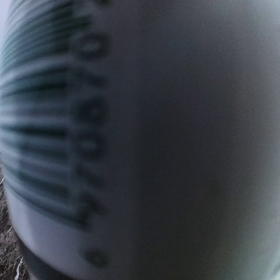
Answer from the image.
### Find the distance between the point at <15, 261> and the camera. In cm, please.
28.1 cm

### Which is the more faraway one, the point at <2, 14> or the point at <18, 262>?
the point at <2, 14>

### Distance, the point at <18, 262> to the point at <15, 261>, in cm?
1.0 cm

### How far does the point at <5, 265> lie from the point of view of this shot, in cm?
27.6 cm

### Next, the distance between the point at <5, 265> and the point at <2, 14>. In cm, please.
61.5 cm

